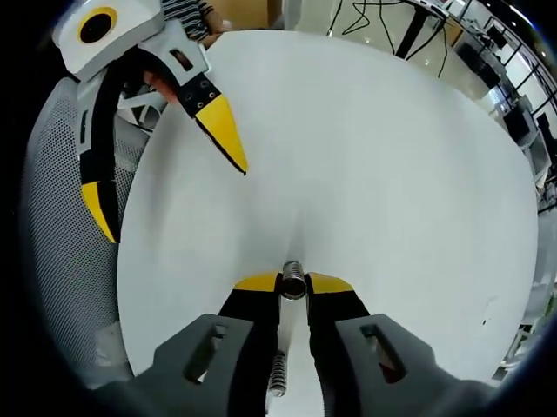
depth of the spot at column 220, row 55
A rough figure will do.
24 cm
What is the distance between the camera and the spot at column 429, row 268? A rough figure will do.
15 cm
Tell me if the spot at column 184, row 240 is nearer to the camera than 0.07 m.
no
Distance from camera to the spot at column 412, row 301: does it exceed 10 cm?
yes
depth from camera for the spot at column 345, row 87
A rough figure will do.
21 cm
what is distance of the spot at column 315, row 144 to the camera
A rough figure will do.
18 cm
